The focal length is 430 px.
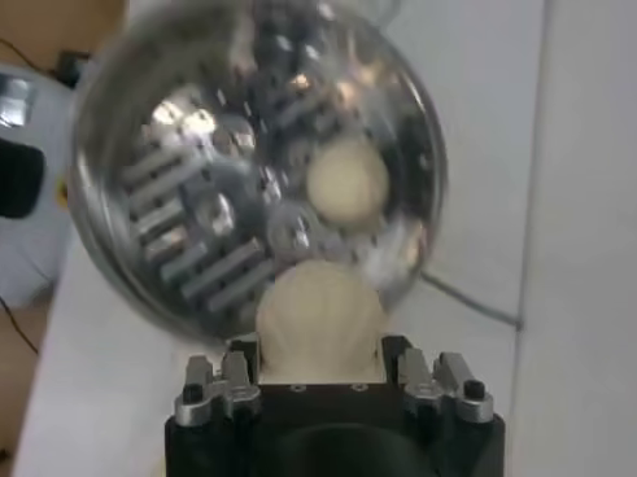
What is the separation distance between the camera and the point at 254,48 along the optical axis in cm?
39.8

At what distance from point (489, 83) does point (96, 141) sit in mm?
539

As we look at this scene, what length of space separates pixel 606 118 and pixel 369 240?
0.502m

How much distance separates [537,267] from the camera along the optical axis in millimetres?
600

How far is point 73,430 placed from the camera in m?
0.469

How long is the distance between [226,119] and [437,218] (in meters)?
0.213

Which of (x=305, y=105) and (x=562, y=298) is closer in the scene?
(x=305, y=105)

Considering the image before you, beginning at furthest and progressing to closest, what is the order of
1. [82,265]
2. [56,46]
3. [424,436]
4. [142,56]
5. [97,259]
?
[56,46]
[82,265]
[142,56]
[97,259]
[424,436]

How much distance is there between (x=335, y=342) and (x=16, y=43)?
1.505 m

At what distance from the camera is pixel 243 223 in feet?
1.284

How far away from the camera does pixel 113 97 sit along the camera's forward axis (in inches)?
13.75

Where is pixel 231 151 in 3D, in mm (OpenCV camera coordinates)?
(-82, -82, 398)

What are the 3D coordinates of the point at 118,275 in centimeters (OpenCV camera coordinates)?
(-14.9, 2.8, 31.1)

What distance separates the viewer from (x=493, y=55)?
2.106 ft

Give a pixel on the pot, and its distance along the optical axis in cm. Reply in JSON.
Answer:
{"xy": [258, 169], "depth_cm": 40.0}

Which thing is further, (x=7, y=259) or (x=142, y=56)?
(x=7, y=259)

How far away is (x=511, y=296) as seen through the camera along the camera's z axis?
1.953ft

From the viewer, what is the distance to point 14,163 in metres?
0.915
